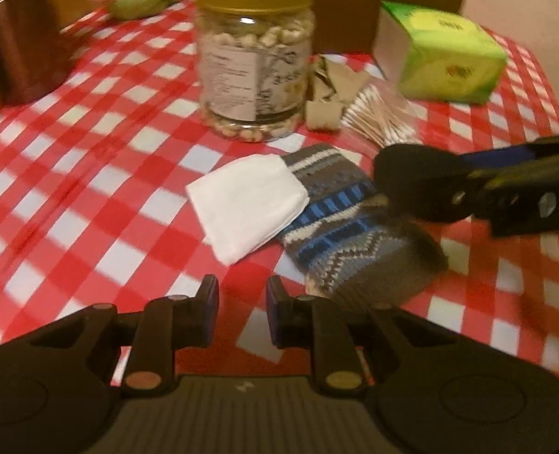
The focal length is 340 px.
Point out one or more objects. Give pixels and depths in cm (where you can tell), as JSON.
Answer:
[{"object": "green carton", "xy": [444, 53], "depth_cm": 28.7}, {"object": "clear bag", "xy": [379, 115]}, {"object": "brown open box", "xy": [345, 0], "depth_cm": 32.0}, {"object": "white folded cloth", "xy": [248, 205], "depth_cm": 23.3}, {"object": "patterned knitted sock", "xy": [349, 239], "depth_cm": 20.1}, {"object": "red-and-white checked cloth", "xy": [79, 166], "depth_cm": 25.9}]

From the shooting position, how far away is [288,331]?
0.334ft

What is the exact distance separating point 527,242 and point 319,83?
0.826 feet

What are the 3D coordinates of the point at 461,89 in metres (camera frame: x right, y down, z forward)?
(0.211, -0.149, 0.326)

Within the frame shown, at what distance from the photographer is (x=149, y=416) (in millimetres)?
50

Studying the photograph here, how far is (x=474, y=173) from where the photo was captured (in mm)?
127

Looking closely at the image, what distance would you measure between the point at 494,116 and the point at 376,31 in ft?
0.595

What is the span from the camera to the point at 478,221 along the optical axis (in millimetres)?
261

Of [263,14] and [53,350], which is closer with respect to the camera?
[53,350]

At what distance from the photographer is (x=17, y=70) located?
0.272 metres

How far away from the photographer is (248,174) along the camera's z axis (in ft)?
0.805

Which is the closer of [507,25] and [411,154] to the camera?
[411,154]

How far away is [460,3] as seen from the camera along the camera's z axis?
342mm

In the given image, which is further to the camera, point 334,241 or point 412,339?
point 334,241

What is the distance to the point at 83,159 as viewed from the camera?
264 millimetres

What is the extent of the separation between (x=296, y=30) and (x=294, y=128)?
0.313 ft

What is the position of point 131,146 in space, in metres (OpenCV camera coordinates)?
(-0.131, -0.070, 0.277)

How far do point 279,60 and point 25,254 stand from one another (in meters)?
0.243
